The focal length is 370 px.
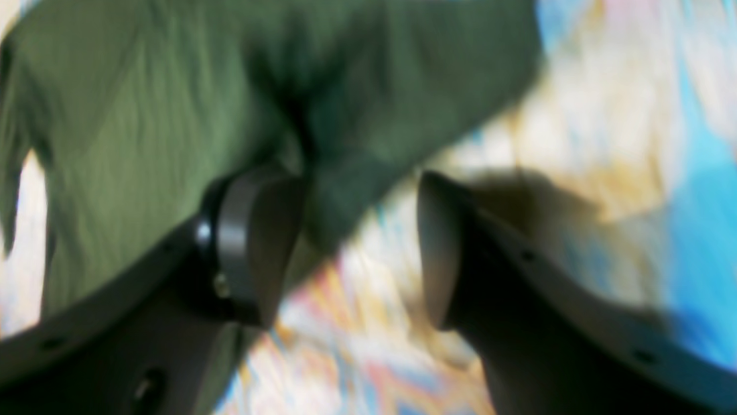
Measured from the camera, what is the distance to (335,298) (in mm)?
140

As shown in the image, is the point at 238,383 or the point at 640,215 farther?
the point at 238,383

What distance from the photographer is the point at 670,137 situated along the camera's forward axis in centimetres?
8.1

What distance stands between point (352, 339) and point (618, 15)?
0.122 metres

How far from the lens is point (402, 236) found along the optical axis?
11.6 cm

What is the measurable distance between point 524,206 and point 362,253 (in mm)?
56

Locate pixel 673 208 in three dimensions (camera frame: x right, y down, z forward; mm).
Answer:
(64, 0, 82)

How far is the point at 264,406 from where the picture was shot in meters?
0.177

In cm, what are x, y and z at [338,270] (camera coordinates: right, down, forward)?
(-1.2, 2.4, 13.7)

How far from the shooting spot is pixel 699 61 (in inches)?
3.02

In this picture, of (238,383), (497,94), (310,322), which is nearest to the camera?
(497,94)

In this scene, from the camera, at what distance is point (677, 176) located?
0.265 feet

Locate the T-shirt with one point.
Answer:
(151, 107)

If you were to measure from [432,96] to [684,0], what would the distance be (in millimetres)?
52

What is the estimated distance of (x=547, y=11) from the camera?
9.0 centimetres

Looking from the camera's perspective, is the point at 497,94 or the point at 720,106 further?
the point at 497,94

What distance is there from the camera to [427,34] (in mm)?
108
